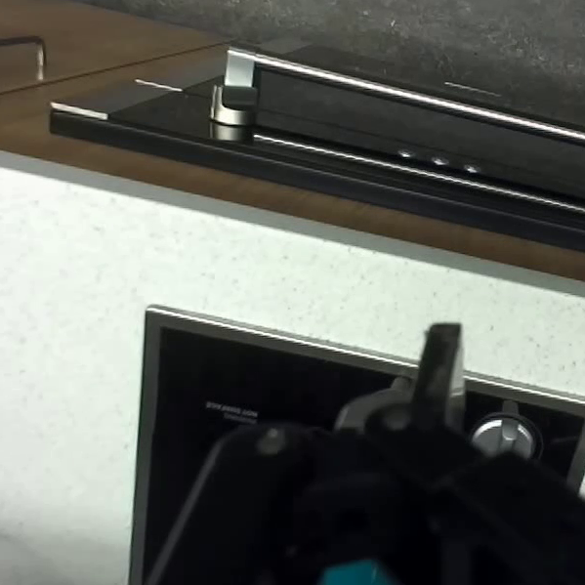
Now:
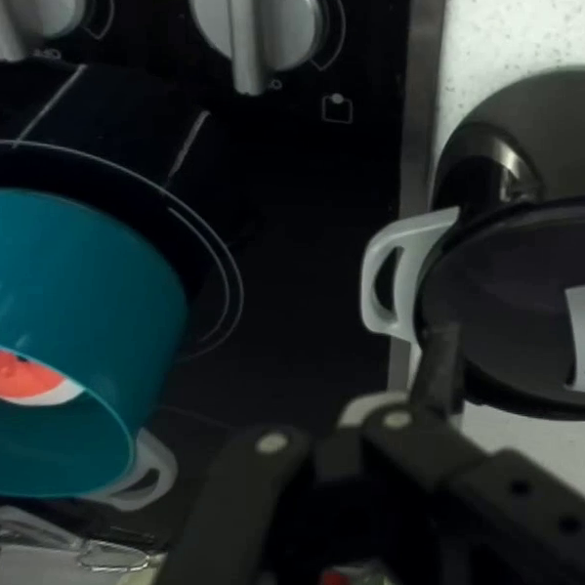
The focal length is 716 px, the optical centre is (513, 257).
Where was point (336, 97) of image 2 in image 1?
hidden
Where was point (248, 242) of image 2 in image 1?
hidden
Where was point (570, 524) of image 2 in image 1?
on the gripper
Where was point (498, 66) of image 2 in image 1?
out of view
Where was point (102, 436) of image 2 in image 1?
out of view
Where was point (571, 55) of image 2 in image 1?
out of view
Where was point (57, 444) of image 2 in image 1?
out of view
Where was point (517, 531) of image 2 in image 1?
on the gripper
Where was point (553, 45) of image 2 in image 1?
out of view
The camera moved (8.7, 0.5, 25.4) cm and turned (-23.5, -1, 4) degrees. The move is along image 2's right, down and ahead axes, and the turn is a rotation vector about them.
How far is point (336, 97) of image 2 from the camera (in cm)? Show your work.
Same point in image 1: hidden, so can't triangulate
Estimated depth ≈ 26.3 cm
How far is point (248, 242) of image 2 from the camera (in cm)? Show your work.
Same point in image 1: hidden, so can't triangulate
Estimated depth ≈ 31.8 cm
